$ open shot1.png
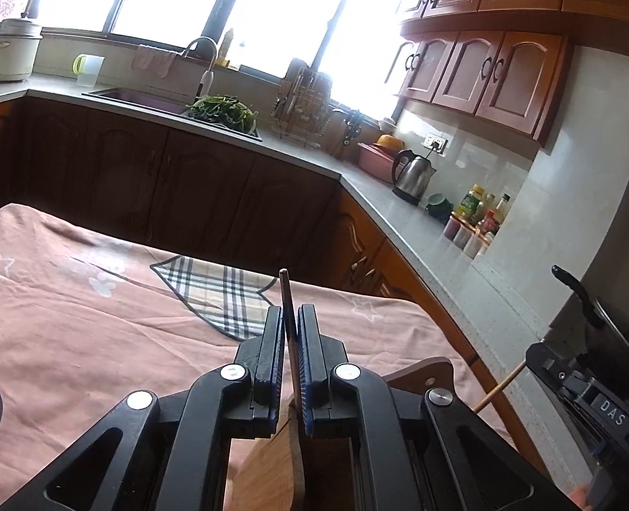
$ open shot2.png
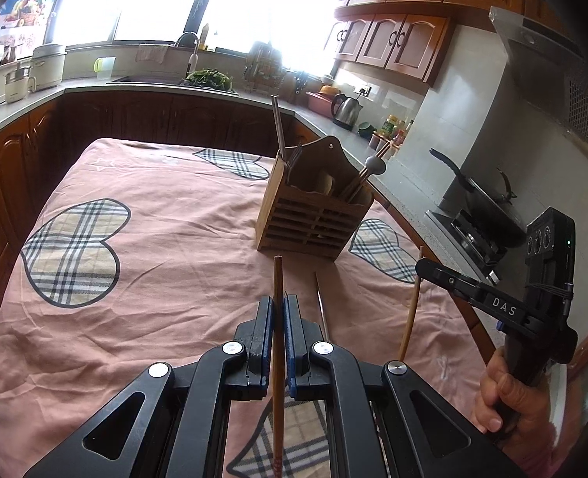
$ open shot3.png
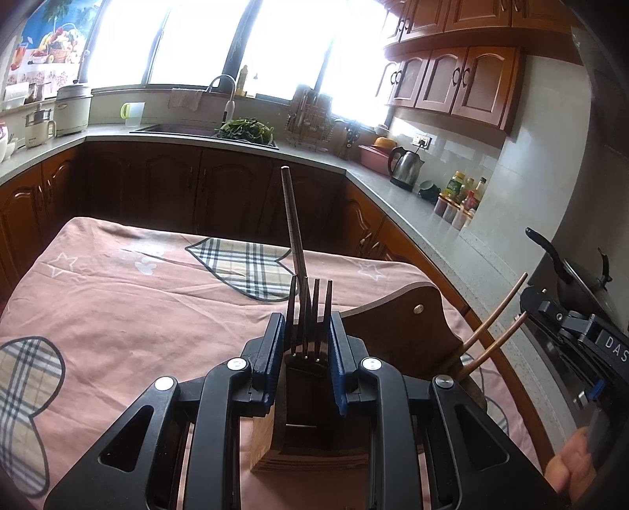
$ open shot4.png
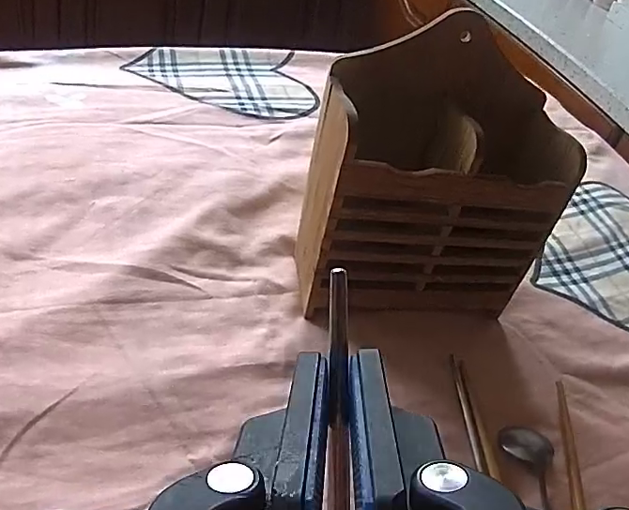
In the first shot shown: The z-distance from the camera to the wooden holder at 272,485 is 13.0 cm.
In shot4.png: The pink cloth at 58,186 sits 39.3 cm from the camera.
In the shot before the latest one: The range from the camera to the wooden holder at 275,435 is 7.8 cm.
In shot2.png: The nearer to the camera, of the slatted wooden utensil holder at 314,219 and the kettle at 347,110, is the slatted wooden utensil holder.
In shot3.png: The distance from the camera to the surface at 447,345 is 14.3 cm.
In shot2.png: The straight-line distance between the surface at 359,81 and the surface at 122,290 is 203.7 cm.
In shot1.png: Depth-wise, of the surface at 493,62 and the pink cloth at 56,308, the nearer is the pink cloth at 56,308.
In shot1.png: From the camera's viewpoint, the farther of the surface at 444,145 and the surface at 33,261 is the surface at 444,145.
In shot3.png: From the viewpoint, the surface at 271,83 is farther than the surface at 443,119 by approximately 43.2 cm.
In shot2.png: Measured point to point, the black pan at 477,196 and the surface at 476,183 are 4.9 cm apart.
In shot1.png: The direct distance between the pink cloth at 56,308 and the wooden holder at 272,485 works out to 28.5 cm.
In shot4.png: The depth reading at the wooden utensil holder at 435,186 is 30.1 cm.
